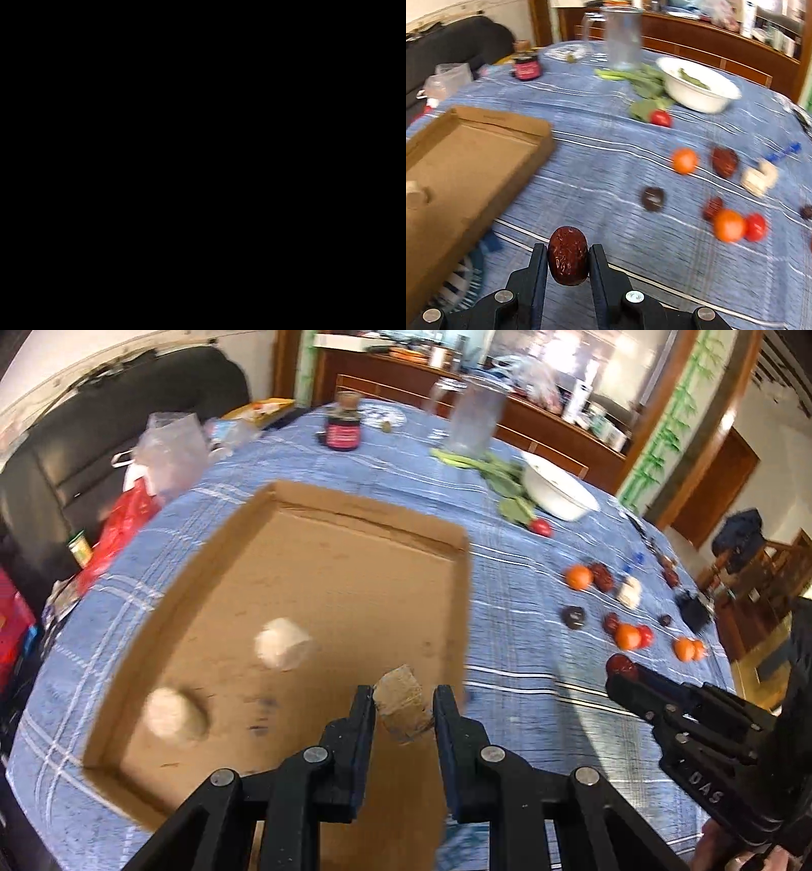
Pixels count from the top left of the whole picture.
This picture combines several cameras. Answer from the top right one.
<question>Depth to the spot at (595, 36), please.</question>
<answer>42.9 inches</answer>
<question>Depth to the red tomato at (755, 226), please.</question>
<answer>7.7 inches</answer>
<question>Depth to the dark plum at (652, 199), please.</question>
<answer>8.9 inches</answer>
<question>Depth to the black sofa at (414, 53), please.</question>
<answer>30.8 inches</answer>
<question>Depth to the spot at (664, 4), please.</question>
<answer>37.1 inches</answer>
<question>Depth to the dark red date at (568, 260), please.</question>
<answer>4.2 inches</answer>
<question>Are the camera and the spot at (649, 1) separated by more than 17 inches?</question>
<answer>yes</answer>
